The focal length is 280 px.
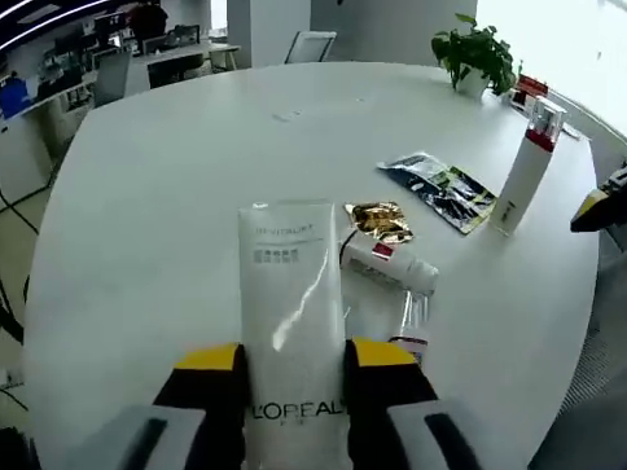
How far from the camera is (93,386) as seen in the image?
0.132 m

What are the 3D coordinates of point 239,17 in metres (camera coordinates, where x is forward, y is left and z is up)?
(2.084, 0.736, 2.244)

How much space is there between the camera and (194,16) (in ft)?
12.890

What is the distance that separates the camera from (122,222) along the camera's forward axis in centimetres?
26.1

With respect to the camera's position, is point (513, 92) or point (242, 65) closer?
point (513, 92)

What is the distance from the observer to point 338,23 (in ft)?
8.726

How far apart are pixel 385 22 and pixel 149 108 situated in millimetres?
2871

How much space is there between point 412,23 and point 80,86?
3.110m

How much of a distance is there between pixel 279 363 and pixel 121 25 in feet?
17.314

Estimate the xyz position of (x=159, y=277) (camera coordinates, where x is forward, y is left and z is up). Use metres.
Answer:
(0.215, 0.137, -0.041)

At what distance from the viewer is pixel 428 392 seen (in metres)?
0.068

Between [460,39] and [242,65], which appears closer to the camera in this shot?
[460,39]

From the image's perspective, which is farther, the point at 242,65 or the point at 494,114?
the point at 242,65

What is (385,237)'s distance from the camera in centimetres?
26.7

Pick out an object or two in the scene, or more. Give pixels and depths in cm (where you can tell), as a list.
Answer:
- potted plant (473, 52): 70.4 cm
- round white table (159, 165): 35.1 cm
- dark sachet (439, 184): 34.2 cm
- red collar (539, 139)
- gold sachet (377, 218): 28.8 cm

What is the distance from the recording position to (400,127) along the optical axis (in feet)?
1.593

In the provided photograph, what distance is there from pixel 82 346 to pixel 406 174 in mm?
418

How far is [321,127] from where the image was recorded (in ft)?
1.504
